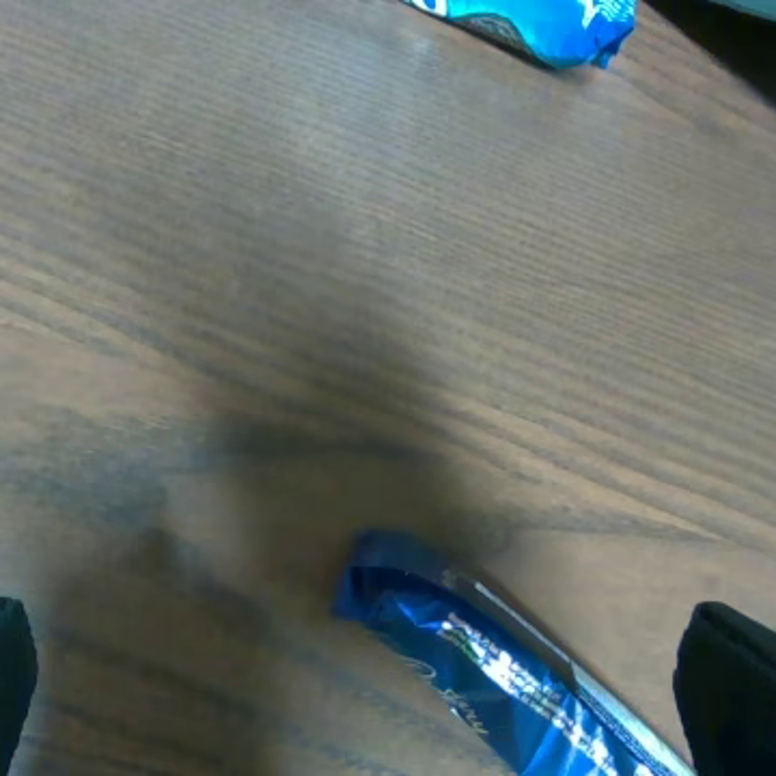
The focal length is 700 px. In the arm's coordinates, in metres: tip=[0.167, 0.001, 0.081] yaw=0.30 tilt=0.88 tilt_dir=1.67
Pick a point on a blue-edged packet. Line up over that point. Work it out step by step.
Blue-edged packet: pixel (520, 690)
Going straight down, the gripper lands at: (253, 659)
Offset right in the picture ~ 0.068 m
Offset up in the picture ~ -0.007 m
Picture right, in the arm's axes = (cos(yaw), sin(yaw)) = (cos(0.30), sin(0.30)) = (0.955, 0.296)
Picture up, in the arm's axes = (-sin(yaw), cos(yaw)) = (-0.296, 0.955)
Move = offset right * picture right + offset up * picture up = 0.068 * (0.955, 0.296) + (-0.007) * (-0.296, 0.955) = (0.067, 0.013) m
Target = tip + move = (0.167, 0.001) + (0.067, 0.013) = (0.234, 0.014) m
Length of the move = sqrt(0.067**2 + 0.013**2) = 0.068 m
Lined up already (within 0.02 m)? 0.068 >= 0.02, so no
